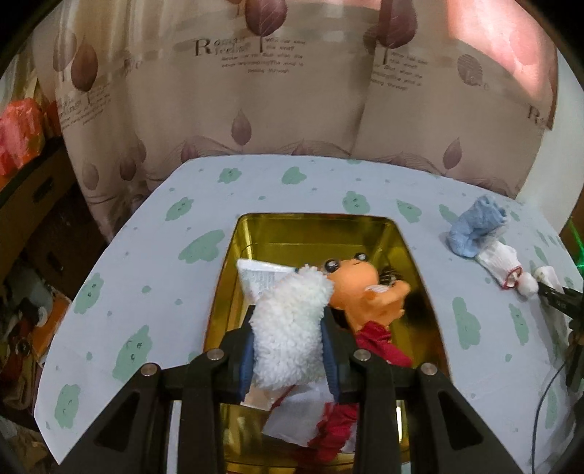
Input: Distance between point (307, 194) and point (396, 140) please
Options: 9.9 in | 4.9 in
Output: 9.9 in
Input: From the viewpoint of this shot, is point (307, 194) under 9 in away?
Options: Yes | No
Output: No
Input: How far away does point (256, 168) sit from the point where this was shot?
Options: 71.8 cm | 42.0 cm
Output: 42.0 cm
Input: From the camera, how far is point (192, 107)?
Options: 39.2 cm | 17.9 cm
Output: 39.2 cm
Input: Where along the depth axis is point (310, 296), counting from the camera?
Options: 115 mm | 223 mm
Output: 115 mm
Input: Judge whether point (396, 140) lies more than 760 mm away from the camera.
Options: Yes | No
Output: No
